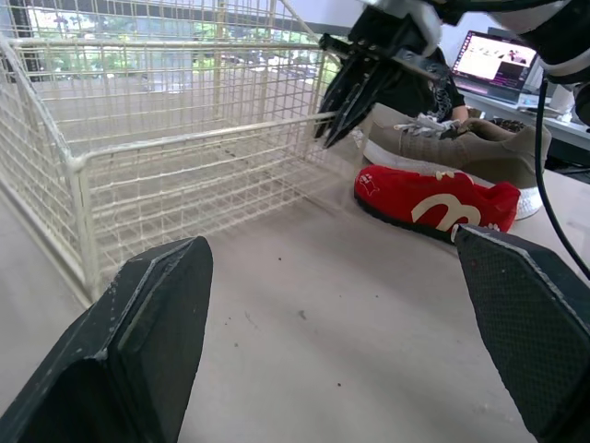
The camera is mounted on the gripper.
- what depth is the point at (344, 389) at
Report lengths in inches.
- around 7.7 in
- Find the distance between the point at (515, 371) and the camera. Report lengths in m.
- around 0.074 m
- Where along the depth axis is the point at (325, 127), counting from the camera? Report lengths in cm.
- around 32.0 cm
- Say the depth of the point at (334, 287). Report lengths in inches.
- around 10.4 in
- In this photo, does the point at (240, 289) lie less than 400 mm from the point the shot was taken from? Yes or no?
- yes
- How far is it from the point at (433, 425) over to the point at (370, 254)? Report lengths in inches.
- around 5.7 in
